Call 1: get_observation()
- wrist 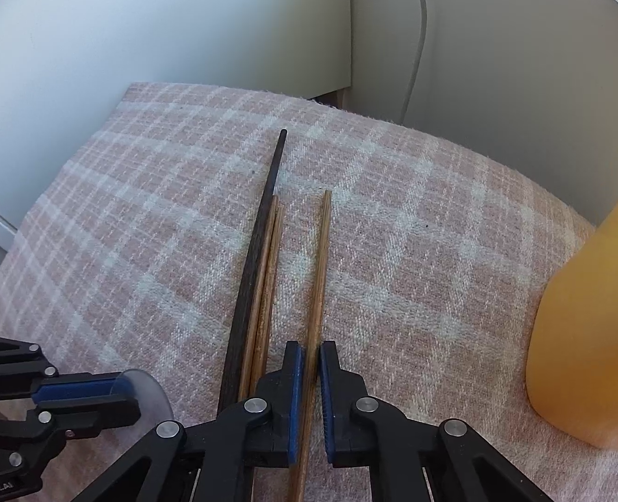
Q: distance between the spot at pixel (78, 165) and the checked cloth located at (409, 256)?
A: ~31.4 cm
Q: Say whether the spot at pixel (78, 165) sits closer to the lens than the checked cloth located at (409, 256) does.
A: nope
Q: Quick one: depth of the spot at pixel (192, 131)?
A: ~20.5 cm
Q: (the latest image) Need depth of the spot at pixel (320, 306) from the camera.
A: ~12.8 cm
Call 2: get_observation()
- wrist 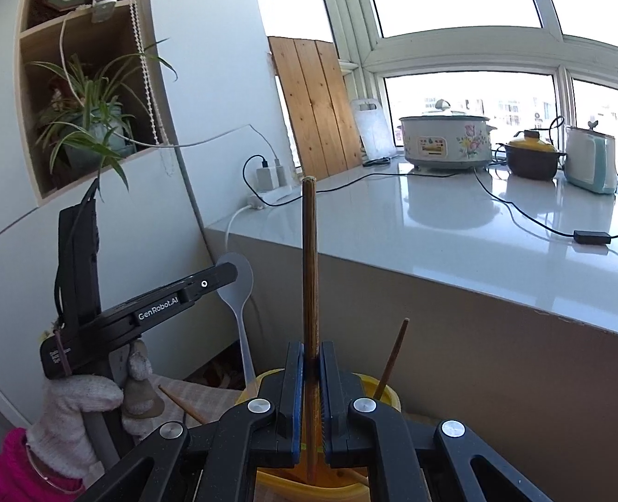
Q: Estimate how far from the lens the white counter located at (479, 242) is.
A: ~31.3 cm
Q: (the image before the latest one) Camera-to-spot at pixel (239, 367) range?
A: ~11.4 cm
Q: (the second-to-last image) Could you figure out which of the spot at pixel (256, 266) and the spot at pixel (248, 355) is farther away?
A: the spot at pixel (256, 266)
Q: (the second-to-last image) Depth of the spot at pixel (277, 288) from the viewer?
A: ~13.6 cm
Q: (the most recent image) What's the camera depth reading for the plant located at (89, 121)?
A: ~29.6 cm
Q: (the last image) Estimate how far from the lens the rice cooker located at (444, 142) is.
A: ~60.6 cm
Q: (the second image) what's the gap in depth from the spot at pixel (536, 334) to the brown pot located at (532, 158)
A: ~32.8 cm
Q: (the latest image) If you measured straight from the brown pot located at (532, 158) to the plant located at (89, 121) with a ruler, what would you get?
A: ~89.7 cm
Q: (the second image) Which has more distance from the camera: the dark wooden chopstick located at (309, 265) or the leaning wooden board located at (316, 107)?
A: the leaning wooden board
